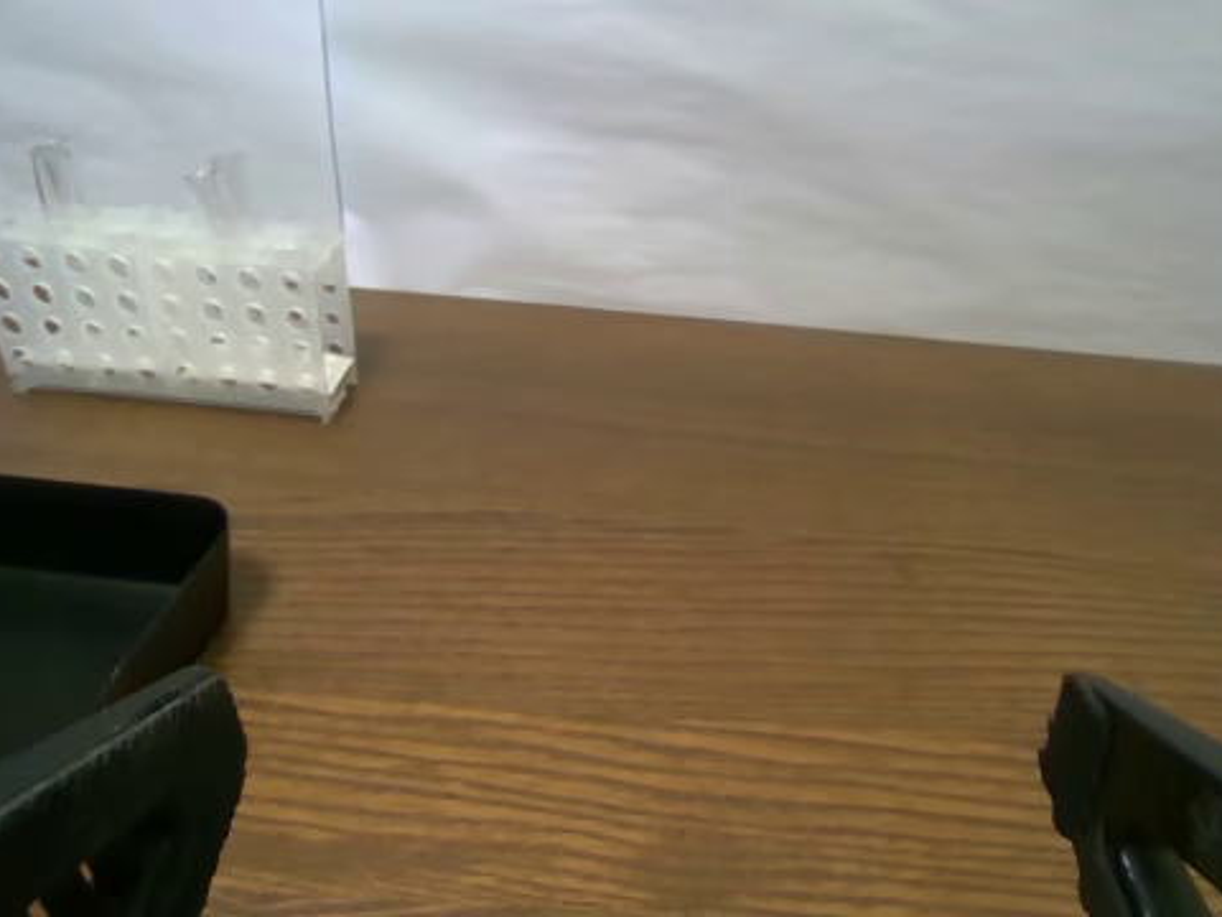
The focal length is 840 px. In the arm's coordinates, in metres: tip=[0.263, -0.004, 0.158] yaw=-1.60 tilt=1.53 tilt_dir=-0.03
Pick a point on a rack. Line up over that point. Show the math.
Rack: at (161, 304)
Going straight down, the gripper lands: below the image
Gap right in the image ~ -0.248 m
Gap up in the image ~ 0.339 m
Image right, in the arm's axes = (cos(yaw), sin(yaw)) = (cos(-1.60), sin(-1.60)) = (-0.029, -1.000)
Image up, in the arm's axes = (-sin(yaw), cos(yaw)) = (1.000, -0.029)
Move = gap right * image right + gap up * image up = -0.248 * (-0.029, -1.000) + 0.339 * (1.000, -0.029) = (0.346, 0.238) m
Goal = tip + move = (0.263, -0.004) + (0.346, 0.238) = (0.609, 0.234) m
Distance to move = sqrt(0.346**2 + 0.238**2) = 0.420 m
Lined up to begin with (within 0.02 m)? 0.420 >= 0.02, so no
